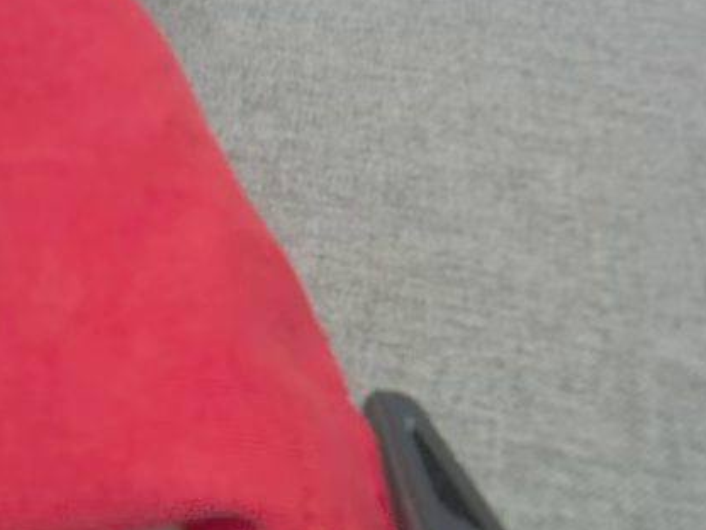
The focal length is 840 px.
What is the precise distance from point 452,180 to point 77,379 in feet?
0.26

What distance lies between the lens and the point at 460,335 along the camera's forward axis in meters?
0.12

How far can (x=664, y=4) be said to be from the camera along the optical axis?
0.19 m

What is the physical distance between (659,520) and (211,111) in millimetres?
93

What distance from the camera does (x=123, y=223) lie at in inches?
3.38

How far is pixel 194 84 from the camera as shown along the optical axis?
0.15 metres

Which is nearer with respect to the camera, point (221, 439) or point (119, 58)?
point (221, 439)

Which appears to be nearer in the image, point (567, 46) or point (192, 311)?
point (192, 311)

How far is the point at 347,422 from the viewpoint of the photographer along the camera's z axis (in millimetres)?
94

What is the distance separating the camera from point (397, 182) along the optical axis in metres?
0.14

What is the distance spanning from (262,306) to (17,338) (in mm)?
25

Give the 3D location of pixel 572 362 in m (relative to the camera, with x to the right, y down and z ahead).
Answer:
(0.029, 0.013, 0.116)

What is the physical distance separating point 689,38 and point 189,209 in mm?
131

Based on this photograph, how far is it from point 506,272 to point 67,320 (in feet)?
0.22

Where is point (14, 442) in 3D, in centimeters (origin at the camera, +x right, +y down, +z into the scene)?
(-3.1, 1.6, 7.3)

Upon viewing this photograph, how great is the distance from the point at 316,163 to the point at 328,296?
0.03 meters

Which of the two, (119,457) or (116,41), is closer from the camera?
(119,457)

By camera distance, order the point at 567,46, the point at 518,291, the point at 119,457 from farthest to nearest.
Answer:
the point at 567,46 → the point at 518,291 → the point at 119,457

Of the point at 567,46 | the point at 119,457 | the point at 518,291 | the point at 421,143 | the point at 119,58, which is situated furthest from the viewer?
the point at 567,46

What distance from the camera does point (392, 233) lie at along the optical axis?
0.13 meters

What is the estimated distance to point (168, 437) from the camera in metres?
0.07

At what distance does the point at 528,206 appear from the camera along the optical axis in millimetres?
137

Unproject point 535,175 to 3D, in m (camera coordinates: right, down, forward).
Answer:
(0.029, -0.014, 0.143)
